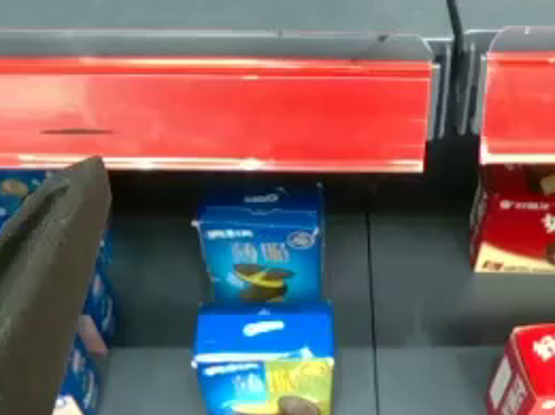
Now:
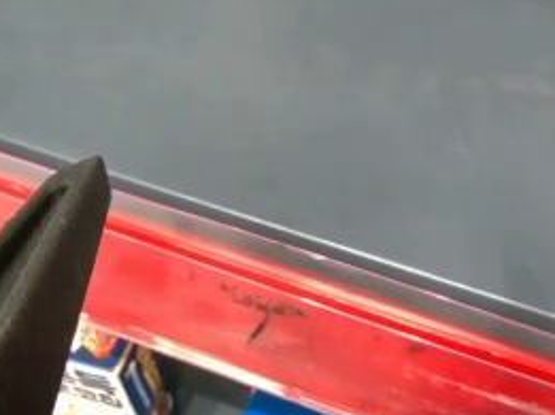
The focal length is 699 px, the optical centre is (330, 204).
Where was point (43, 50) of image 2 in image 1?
out of view
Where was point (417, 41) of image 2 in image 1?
out of view
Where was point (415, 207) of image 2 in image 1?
out of view
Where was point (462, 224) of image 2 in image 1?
out of view
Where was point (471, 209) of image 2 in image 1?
out of view
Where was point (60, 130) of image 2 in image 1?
out of view
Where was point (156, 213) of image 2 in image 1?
out of view
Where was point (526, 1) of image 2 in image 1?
out of view
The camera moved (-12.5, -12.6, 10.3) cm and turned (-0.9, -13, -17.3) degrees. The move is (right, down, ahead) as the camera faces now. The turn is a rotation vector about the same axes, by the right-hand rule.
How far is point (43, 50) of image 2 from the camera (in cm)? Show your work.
Same point in image 1: out of view, so can't triangulate
Depth ~ 22.1 cm
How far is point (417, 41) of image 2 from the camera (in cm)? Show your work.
Same point in image 1: out of view, so can't triangulate
Depth ~ 22.9 cm
